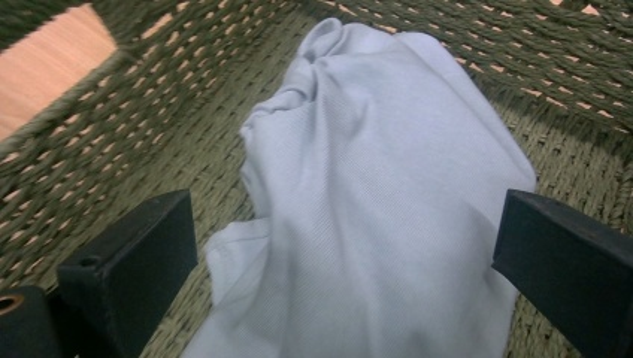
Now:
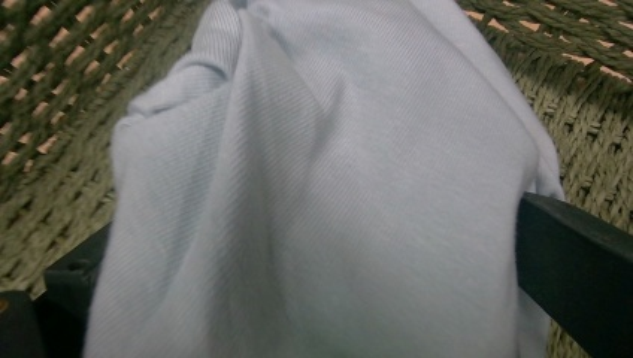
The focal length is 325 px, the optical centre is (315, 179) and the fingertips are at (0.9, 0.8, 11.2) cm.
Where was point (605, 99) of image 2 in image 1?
[550, 119]
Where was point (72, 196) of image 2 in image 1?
[175, 173]
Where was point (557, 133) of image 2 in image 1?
[517, 141]
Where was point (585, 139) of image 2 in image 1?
[537, 145]
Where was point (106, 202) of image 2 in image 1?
[199, 178]
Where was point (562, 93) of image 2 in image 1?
[521, 114]
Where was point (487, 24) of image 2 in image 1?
[468, 66]
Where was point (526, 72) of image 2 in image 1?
[496, 99]
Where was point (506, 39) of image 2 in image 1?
[482, 77]
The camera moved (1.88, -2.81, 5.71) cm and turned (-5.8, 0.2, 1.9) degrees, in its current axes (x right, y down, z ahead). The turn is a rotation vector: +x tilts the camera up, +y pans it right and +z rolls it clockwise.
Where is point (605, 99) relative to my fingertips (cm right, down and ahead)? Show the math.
In image 1: (550, 119)
Lens distortion: small
With the camera's turn undone = (550, 119) rotated by (5.8, -0.2, -1.9) degrees = (552, 76)
Shift in x = 552 - 605 = -53 px
Pixels from centre = 552 - 315 = 237 px
Depth = (focal length * move right - pixels from centre * move ahead) / shift = (325 * 1.88 - 237 * 5.71) / (-53) = (611 - 1353.27) / (-53) = -742.27 / (-53) = 14.0 cm
Right of the camera = (x - centre x) * depth / focal length = (605 - 315) * 14.0 / 325 = 12.5 cm
Down from the camera = (y - centre y) * depth / focal length = (99 - 179) * 14.0 / 325 = -3.4 cm
From the fingertips = (right, down, depth) - fingertips = (12.5, -3.4, 14.0) - (0.9, 0.8, 11.2) = (11.6, -4.2, 2.8) cm
Between the fingers? no
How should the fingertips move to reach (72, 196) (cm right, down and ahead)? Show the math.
In image 1: (175, 173)
Lens distortion: small
With the camera's turn undone = (175, 173) rotated by (5.8, -0.2, -1.9) degrees = (172, 145)
Shift in x = 172 - 72 = 100 px
Pixels from centre = 172 - 315 = -143 px
Depth = (focal length * move right - pixels from centre * move ahead) / shift = (325 * 1.88 - (-143) * 5.71) / 100 = (611 - (-816.53)) / 100 = 1427.53 / 100 = 14.3 cm
Right of the camera = (x - centre x) * depth / focal length = (72 - 315) * 14.3 / 325 = -10.7 cm
Down from the camera = (y - centre y) * depth / focal length = (196 - 179) * 14.3 / 325 = 0.7 cm
From the fingertips = (right, down, depth) - fingertips = (-10.7, 0.7, 14.3) - (0.9, 0.8, 11.2) = (-11.6, -0.1, 3.1) cm
Between the fingers? no
